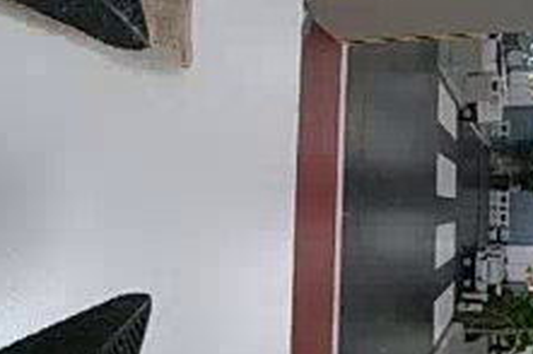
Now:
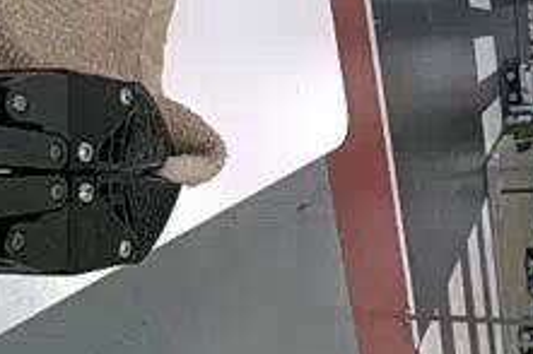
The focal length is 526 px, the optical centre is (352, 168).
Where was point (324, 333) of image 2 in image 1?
out of view
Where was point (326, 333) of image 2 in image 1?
out of view
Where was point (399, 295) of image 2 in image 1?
out of view
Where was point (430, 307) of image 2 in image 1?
out of view
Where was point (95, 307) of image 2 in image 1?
out of view
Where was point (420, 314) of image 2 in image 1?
out of view
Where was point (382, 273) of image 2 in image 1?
out of view
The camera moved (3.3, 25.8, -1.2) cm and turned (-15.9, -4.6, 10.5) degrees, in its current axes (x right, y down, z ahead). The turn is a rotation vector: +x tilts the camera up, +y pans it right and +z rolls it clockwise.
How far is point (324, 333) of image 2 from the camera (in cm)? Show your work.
Same point in image 1: out of view, so can't triangulate
Depth: about 228.2 cm
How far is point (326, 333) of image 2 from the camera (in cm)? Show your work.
Same point in image 1: out of view, so can't triangulate
Depth: about 231.5 cm
